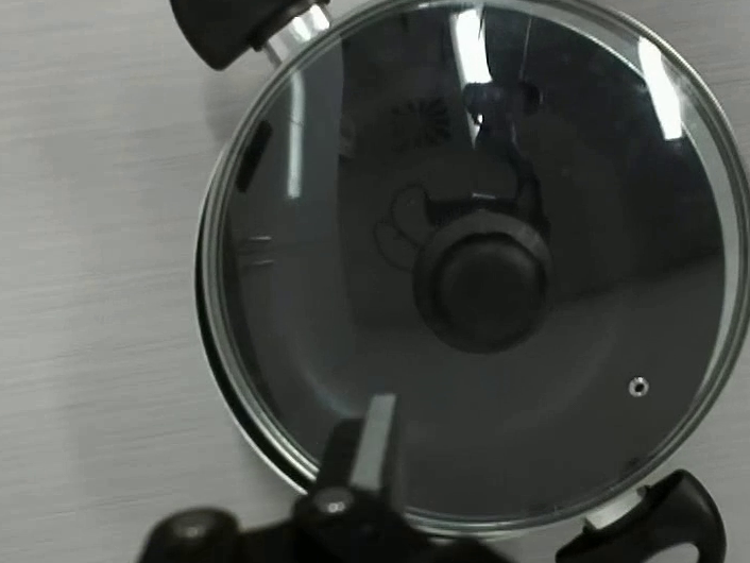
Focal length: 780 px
Any idea how wide the black knob @ (481, 271) is? (Unit: cm) Number only. 5.4
please estimate depth for the lid
(Unit: cm) Number only. 30.7
